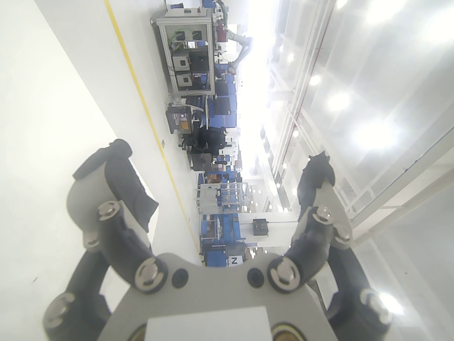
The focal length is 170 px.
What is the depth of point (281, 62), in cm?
702.5
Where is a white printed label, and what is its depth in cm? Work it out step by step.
Position in the image: (237, 335)
Edges: (145, 334), (270, 334)
Span in pixels = 270 - 145 = 125 px
Physical span ≈ 3.4 cm
Distance from the camera = focal length × physical span / span in pixels = 170 × 3.4 / 125 = 4.6 cm
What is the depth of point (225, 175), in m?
6.963
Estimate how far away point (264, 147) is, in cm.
806.6
